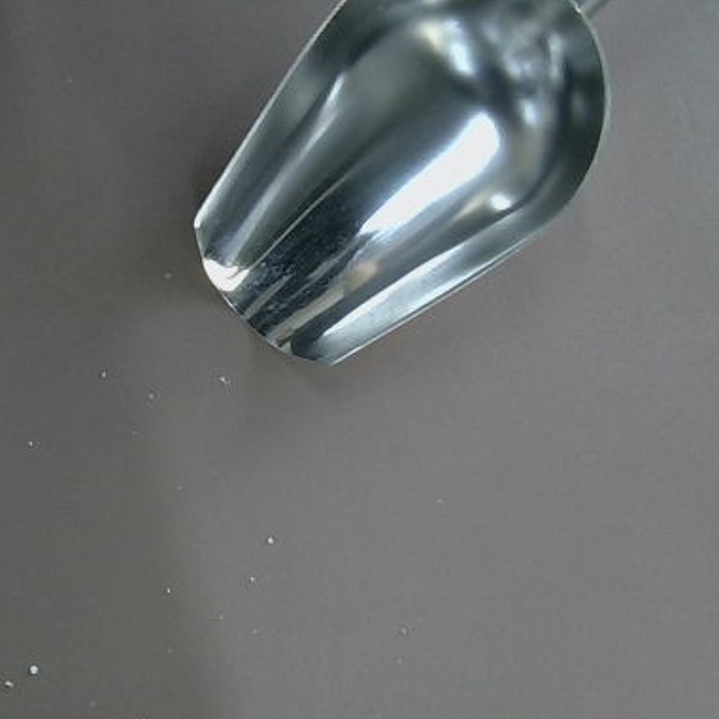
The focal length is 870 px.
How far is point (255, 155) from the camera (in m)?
0.290
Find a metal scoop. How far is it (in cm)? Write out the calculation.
Position in the image: (408, 144)
Edges: (319, 29), (567, 201)
Size in pixels = √((567 - 319)² + (201 - 29)²) = 302 px
True size ≈ 9.6 cm
Depth = focal length · true size / size in pixels = 870 · 9.6 / 302 = 27.7 cm
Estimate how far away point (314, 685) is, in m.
0.329
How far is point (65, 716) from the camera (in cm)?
33.0
